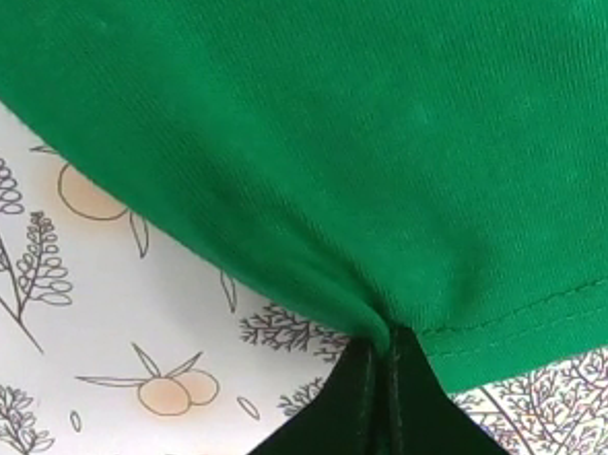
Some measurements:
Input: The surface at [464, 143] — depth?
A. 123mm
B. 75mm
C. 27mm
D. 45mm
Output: A
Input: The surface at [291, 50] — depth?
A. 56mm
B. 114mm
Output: B
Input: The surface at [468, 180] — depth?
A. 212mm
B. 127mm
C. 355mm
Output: B
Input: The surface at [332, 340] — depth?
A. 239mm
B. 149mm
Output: B
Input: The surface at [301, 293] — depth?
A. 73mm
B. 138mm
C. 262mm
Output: B
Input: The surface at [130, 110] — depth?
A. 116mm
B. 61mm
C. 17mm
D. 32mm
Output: A
